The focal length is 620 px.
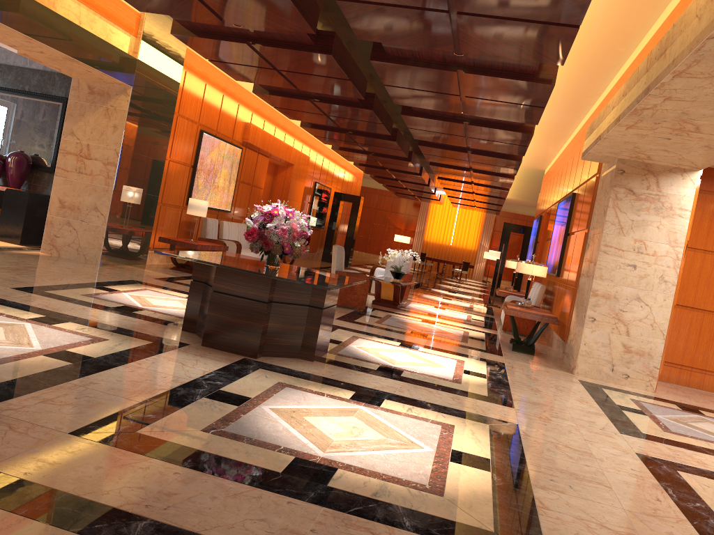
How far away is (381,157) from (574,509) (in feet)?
43.9

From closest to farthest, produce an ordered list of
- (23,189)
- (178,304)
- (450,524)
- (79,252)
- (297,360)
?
(450,524) → (297,360) → (178,304) → (79,252) → (23,189)

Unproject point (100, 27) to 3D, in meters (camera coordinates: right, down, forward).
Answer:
(-3.52, -2.95, 8.45)

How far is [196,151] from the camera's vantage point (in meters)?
11.7

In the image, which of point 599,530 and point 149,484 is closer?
point 149,484

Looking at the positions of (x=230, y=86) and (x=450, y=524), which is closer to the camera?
(x=450, y=524)

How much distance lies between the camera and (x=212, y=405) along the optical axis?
3.83 meters

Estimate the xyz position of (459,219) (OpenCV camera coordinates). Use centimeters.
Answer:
(536, -120, 3219)

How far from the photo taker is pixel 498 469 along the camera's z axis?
367cm

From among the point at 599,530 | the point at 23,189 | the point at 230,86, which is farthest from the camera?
the point at 230,86

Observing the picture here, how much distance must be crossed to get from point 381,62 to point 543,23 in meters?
2.48

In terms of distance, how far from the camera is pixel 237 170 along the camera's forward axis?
13578 millimetres

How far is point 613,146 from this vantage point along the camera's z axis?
7018 millimetres

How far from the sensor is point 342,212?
2417cm

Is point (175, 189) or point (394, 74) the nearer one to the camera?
point (394, 74)

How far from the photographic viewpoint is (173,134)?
35.3 feet

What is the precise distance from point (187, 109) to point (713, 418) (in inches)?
363

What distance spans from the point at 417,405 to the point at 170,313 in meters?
3.09

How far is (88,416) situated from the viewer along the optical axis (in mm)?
3270

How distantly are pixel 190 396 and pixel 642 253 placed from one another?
585 centimetres

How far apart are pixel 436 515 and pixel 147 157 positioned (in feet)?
27.9

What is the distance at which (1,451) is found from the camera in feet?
8.82

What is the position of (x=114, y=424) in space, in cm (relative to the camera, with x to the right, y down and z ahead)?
(-127, 95, 323)
